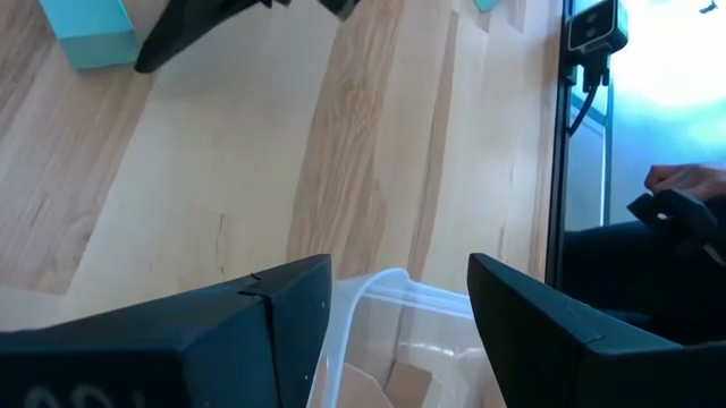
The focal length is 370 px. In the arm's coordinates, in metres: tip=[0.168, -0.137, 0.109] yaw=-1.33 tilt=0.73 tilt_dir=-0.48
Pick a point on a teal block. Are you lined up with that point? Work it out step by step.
Teal block: at (92, 24)
Spot straight below the gripper: (279, 273)
Gap right in the picture ≈ -0.097 m
Gap up in the picture ≈ 0.108 m
Picture right, in the arm's axes = (cos(yaw), sin(yaw)) = (cos(-1.33), sin(-1.33)) = (0.238, -0.971)
Picture up, in the arm's axes = (-sin(yaw), cos(yaw)) = (0.971, 0.238)
Move = gap right × picture right + gap up × picture up = -0.097 × (0.238, -0.971) + 0.108 × (0.971, 0.238) = (0.082, 0.120) m
Target = tip + move = (0.168, -0.137) + (0.082, 0.120) = (0.250, -0.017) m
Distance to move = √(0.082² + 0.120²) = 0.145 m
Lined up (within 0.02 m)? 0.145 ≥ 0.02, so no
